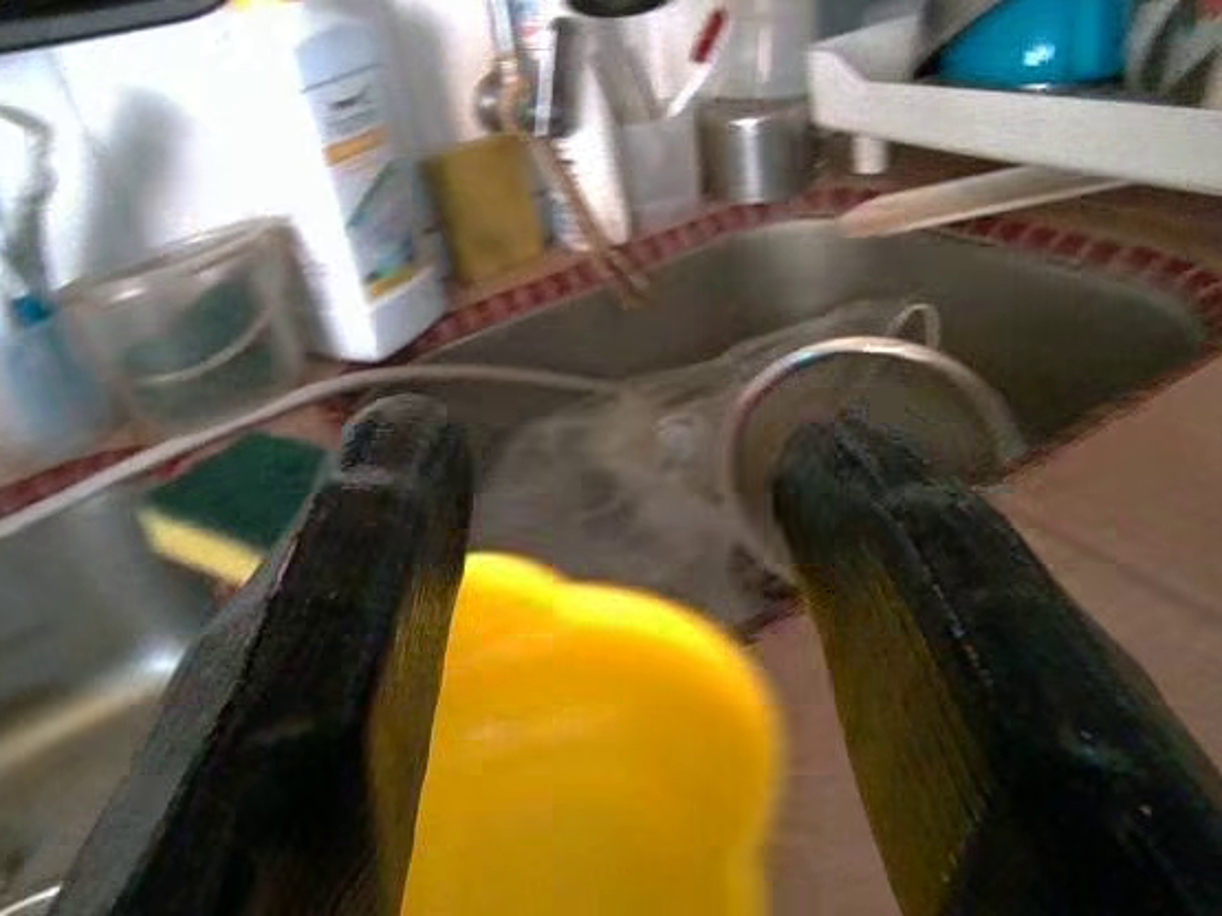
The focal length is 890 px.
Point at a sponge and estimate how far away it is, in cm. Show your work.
Location: (223, 514)
Edge pixels: (178, 560), (279, 438)
Apparent size = √((279 − 178)² + (560 − 438)²) = 158 px
Physical size ≈ 7.0 cm
Distance from the camera = focal length × physical size / apparent size = 890 × 7.0 / 158 = 39.4 cm
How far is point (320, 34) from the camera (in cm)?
47.0
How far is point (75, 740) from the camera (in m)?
0.514
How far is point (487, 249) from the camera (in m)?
0.625
